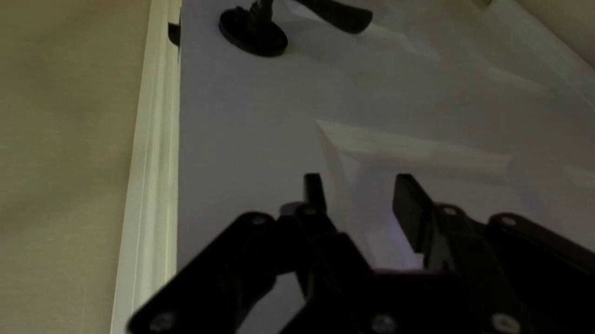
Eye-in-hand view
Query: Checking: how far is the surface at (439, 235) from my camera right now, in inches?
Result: Close to 4.9in.
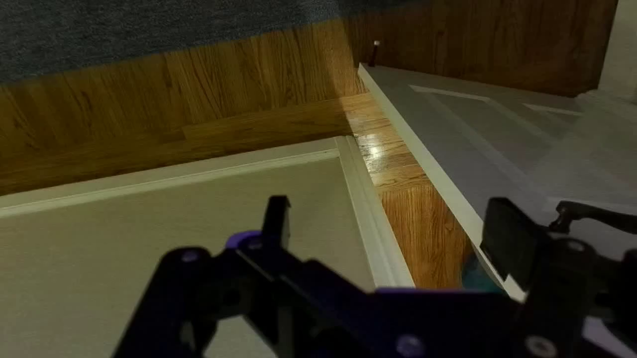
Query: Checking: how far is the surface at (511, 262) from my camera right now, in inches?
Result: Close to 5.5in.
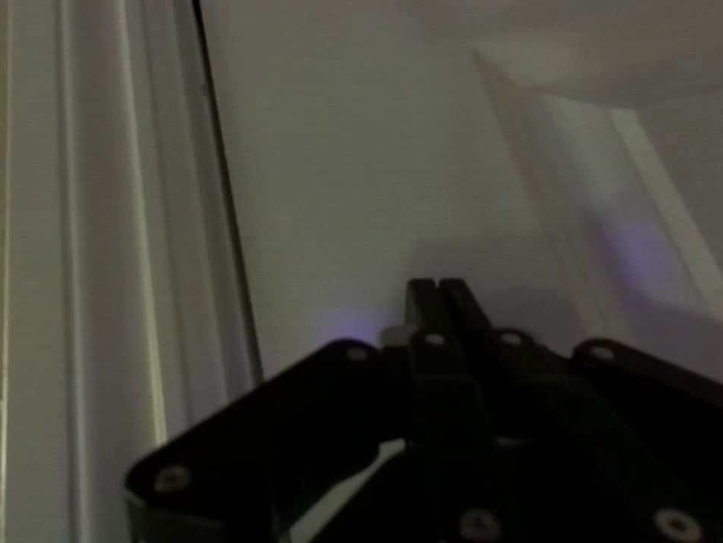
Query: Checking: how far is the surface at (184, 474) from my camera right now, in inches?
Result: Close to 3.5in.
